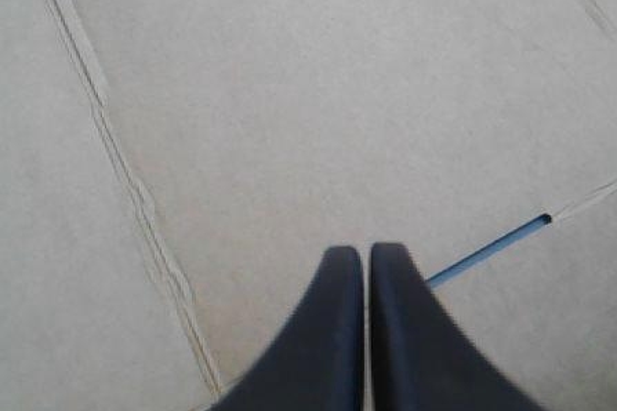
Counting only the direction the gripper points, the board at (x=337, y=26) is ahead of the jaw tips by 153 millimeters.
